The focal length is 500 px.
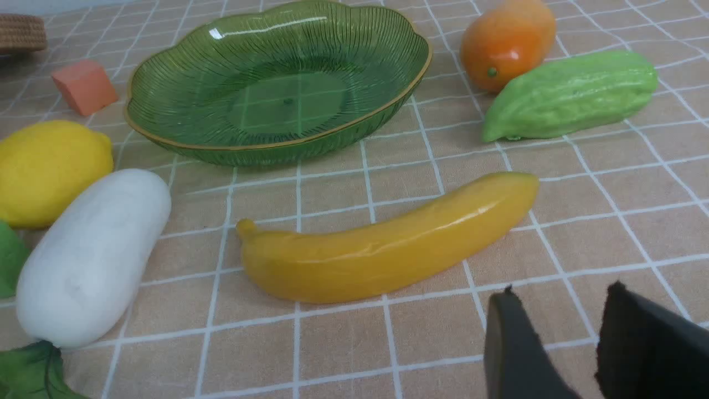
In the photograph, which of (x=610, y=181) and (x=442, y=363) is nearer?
(x=442, y=363)

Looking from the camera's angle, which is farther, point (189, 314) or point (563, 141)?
point (563, 141)

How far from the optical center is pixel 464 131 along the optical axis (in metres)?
0.381

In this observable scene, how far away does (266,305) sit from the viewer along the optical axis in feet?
0.918

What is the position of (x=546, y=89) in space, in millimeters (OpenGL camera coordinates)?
(120, 79, -334)

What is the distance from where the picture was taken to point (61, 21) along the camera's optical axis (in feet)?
2.187

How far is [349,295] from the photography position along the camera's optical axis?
261 millimetres

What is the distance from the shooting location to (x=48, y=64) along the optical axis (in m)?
0.565

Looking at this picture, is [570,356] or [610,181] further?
[610,181]

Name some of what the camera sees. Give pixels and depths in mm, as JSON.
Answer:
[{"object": "banana", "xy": [383, 244], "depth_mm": 256}]

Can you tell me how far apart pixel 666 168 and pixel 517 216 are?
0.120 metres

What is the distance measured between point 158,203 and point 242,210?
0.055m

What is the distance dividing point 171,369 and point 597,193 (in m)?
0.267

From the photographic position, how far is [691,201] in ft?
0.993

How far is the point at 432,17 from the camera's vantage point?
540 mm

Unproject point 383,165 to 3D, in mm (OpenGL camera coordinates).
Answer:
(13, 31, -361)

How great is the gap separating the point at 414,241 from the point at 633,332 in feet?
0.544

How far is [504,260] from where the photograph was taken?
284 mm
